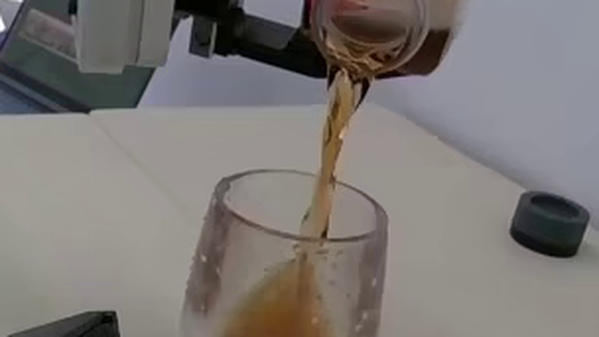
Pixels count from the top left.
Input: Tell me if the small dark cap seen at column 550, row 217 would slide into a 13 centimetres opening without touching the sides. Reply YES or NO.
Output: YES.
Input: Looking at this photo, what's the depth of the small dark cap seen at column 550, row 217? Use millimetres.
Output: 668 millimetres.
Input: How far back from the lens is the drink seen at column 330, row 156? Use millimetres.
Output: 279 millimetres.
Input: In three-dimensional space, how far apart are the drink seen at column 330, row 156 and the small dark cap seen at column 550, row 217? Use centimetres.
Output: 44.0 centimetres.
